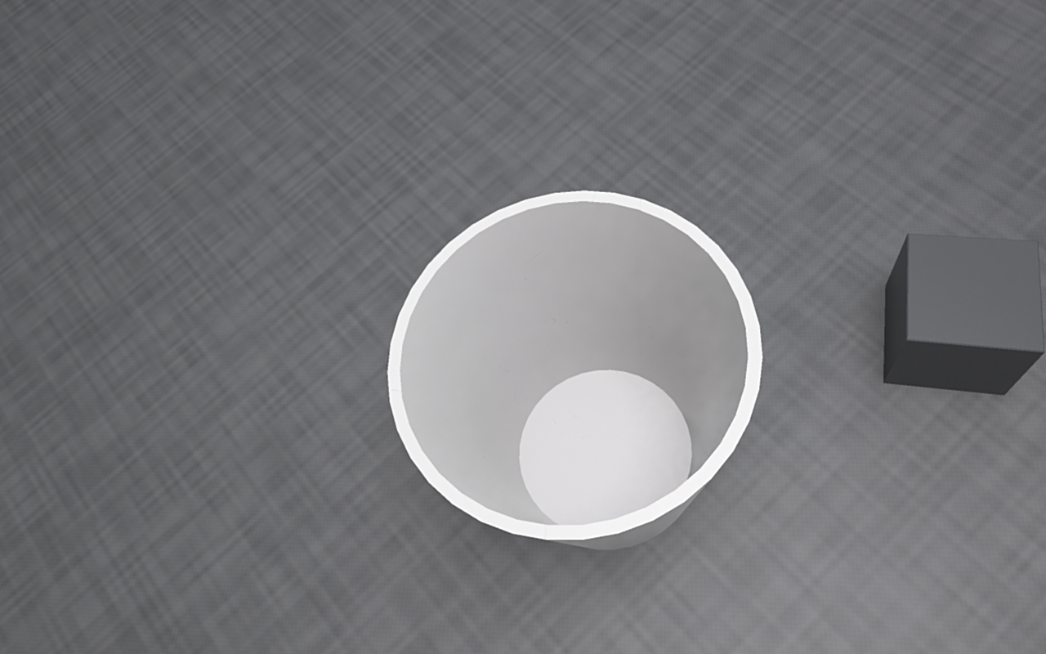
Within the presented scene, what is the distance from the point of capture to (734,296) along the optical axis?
0.195 metres

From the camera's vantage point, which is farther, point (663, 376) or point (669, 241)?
point (663, 376)

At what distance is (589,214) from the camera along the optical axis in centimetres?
21.6

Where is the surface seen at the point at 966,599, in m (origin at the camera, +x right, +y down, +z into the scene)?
(0.124, 0.076, 0.237)

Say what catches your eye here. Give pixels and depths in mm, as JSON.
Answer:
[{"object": "cube", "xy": [963, 313], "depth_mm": 235}]

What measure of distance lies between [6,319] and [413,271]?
0.173 m

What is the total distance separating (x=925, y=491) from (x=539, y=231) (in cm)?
14.0

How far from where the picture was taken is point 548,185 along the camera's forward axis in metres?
0.321

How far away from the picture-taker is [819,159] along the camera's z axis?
11.96 inches

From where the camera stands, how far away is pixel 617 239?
222 millimetres

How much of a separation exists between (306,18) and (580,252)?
0.744 ft

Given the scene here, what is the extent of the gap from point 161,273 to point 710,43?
0.780 feet

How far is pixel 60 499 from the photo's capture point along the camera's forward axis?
0.999ft

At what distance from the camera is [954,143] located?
0.296 meters

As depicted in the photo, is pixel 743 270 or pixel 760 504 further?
pixel 743 270

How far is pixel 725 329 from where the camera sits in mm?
208

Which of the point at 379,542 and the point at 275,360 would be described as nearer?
the point at 379,542

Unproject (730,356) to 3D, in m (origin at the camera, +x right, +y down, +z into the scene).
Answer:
(0.051, 0.007, 0.206)
